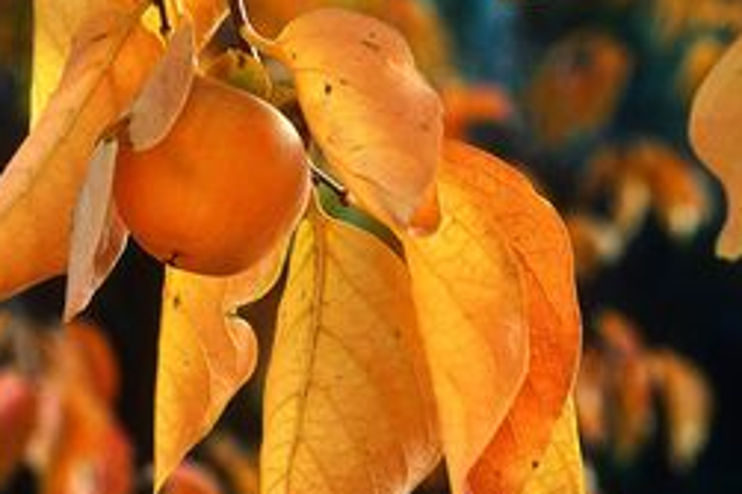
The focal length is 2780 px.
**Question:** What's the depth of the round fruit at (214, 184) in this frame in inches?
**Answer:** About 34.6 inches

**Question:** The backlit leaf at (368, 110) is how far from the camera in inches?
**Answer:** About 35.1 inches

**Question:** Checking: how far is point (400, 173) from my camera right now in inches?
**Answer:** About 34.1 inches

